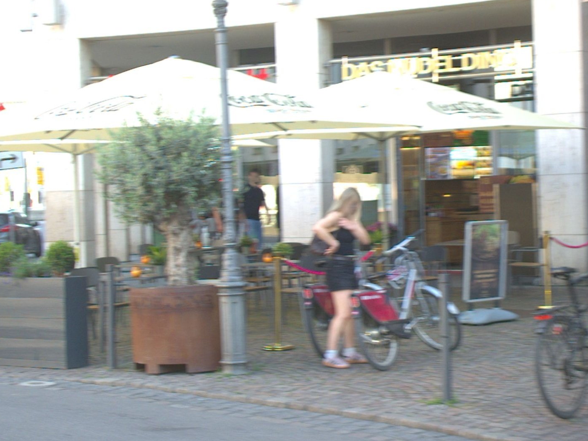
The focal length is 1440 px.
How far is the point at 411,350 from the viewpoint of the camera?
12819mm

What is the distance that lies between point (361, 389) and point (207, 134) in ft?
8.82

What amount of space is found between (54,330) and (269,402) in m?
3.19

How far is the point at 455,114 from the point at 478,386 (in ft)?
21.7

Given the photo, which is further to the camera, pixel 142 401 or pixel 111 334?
pixel 111 334

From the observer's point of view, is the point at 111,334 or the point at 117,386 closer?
the point at 117,386

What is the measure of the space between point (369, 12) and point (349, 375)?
11.1 meters

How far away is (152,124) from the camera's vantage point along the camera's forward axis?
1266 centimetres

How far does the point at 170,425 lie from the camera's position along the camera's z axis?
9.96 meters

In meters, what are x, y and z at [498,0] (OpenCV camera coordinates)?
(3.01, -3.22, 21.18)

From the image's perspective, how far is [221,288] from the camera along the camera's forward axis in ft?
41.2

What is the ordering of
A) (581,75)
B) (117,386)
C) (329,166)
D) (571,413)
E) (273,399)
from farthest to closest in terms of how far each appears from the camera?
(329,166) > (581,75) > (117,386) > (273,399) > (571,413)

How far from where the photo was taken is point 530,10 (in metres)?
22.4

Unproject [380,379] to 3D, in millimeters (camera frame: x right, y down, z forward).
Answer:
(718, 1308, 11915)

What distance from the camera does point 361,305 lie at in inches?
470

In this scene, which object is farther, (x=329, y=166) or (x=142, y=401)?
(x=329, y=166)

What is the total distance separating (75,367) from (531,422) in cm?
507

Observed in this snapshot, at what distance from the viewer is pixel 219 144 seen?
1259 cm

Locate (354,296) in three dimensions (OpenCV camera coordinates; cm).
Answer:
(53, 66, 1264)

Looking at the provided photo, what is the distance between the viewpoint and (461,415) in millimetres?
10166

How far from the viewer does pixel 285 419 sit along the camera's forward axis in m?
10.4

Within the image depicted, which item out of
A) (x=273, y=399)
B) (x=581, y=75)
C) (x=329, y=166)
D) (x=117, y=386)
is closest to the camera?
(x=273, y=399)

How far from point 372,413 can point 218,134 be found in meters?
3.22
